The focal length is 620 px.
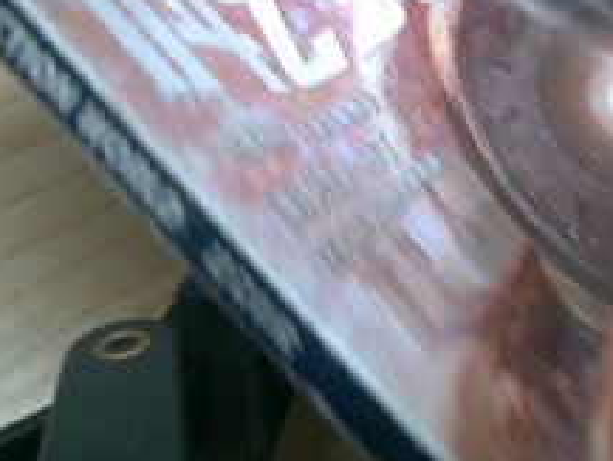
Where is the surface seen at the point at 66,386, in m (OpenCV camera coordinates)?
(-0.023, 0.015, 0.065)

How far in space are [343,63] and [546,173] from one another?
0.136 ft

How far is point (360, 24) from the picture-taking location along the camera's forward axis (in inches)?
4.18

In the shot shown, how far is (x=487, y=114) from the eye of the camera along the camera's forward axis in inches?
4.26

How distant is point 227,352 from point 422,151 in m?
0.05

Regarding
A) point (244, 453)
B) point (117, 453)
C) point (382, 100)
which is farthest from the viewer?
point (382, 100)

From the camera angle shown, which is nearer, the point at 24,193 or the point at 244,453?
the point at 244,453

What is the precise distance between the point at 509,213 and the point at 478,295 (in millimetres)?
17

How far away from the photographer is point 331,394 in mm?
80

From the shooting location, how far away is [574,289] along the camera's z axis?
0.10m

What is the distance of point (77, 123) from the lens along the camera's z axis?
0.259 ft

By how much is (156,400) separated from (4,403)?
52mm

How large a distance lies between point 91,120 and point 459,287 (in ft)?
0.21

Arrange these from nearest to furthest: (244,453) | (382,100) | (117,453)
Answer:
(117,453) < (244,453) < (382,100)

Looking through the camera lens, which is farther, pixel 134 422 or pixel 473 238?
pixel 473 238

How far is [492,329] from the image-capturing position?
0.11 meters

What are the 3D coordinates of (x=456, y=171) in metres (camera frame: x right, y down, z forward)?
(0.025, -0.010, 0.100)

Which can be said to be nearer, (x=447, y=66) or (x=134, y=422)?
(x=134, y=422)

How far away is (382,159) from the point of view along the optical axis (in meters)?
0.10

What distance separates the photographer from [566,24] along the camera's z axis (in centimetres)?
11.6

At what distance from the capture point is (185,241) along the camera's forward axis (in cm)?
8.0

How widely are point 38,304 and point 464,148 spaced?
0.08m

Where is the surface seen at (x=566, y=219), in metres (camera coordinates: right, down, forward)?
(0.045, -0.002, 0.101)
